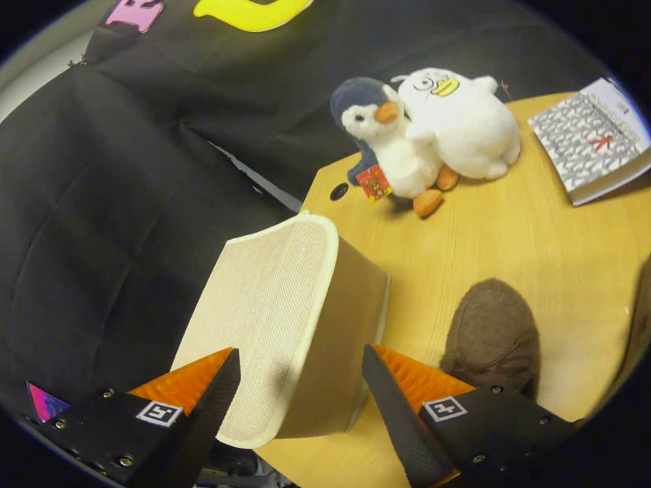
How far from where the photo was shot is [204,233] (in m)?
0.846

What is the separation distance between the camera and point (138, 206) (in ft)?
2.262

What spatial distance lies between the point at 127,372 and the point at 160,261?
0.488 metres

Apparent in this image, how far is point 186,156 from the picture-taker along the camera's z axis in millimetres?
791

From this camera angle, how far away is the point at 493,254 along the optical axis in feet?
0.908

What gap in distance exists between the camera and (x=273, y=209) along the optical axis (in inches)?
40.21

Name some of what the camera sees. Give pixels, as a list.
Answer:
- cream storage box (294, 316)
- book (597, 138)
- brown shoe (492, 336)
- tabletop (542, 231)

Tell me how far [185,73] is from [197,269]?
794 mm

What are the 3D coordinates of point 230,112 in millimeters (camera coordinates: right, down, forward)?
(-295, -493, 682)

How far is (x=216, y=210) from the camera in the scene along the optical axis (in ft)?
2.857

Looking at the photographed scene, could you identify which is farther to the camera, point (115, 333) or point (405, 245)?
point (115, 333)

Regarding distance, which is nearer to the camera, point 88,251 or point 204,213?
point 88,251

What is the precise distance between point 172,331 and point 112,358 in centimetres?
26.7

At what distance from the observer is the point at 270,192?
1.007m

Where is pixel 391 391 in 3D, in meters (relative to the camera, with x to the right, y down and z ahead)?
(0.031, 0.075, 0.093)

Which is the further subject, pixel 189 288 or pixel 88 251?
pixel 189 288

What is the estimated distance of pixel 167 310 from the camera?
73.2 centimetres

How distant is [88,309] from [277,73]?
99.2 cm
